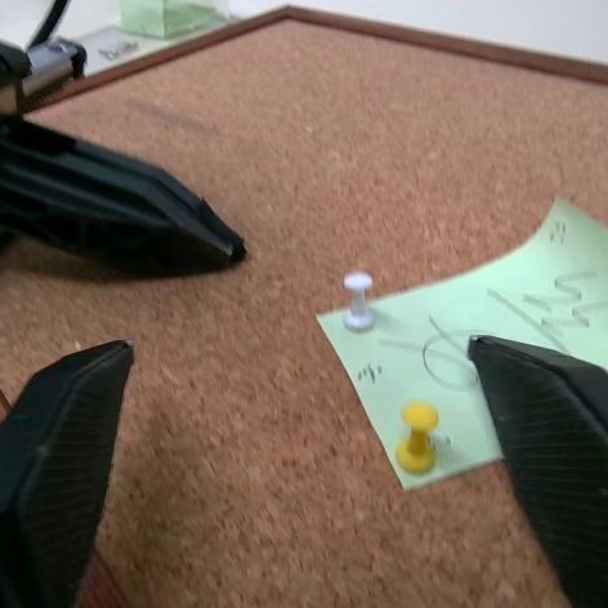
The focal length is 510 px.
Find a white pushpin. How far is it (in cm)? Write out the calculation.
Pixel: (357, 282)
Edge pixels: (358, 272), (358, 330)
Apparent span = 330 - 272 = 58 px
Actual span ≈ 1.5 cm
Distance = focal length * actual span / apparent span = 510 * 1.5 / 58 = 13.2 cm
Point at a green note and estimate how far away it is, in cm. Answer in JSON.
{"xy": [572, 293], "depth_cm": 12.9}
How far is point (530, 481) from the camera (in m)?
0.082
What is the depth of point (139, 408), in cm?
11.8
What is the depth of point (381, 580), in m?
0.086
